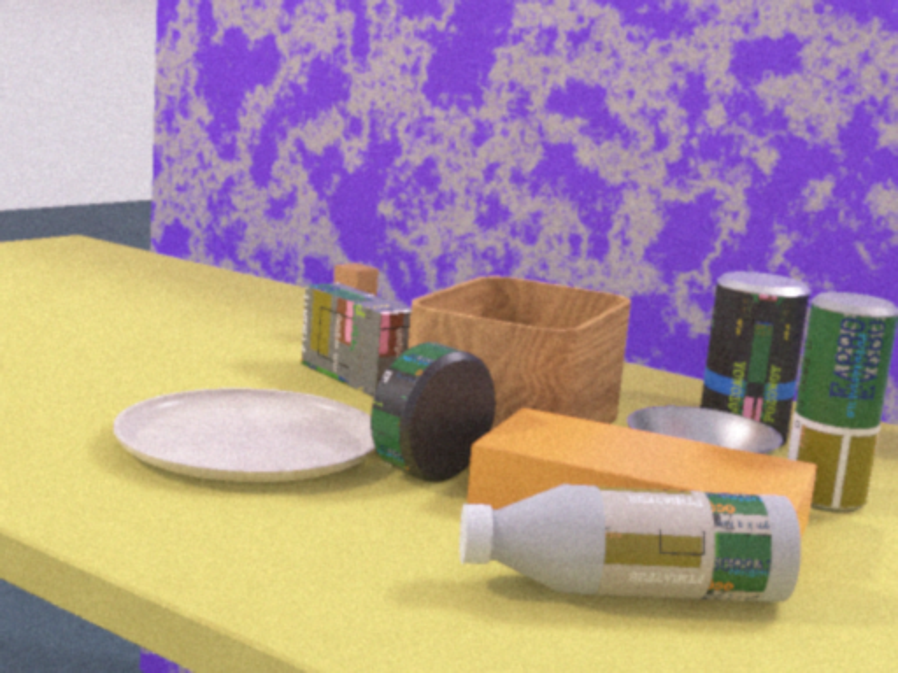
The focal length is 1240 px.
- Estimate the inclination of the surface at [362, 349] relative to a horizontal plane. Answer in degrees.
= 90
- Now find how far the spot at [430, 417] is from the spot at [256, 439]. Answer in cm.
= 14
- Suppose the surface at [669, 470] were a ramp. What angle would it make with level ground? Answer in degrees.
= 0
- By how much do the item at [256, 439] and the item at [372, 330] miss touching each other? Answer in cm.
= 7
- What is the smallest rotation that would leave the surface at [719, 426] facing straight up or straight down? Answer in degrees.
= 58
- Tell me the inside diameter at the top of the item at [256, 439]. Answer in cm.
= 17
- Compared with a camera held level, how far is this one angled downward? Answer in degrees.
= 13
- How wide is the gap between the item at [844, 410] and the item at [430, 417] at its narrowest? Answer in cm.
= 19
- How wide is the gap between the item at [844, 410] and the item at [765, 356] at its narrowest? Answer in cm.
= 6
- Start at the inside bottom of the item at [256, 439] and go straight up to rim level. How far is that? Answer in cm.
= 1
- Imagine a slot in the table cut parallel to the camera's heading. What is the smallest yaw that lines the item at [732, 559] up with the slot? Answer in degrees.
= 85
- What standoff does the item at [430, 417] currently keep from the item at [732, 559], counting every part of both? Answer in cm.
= 11
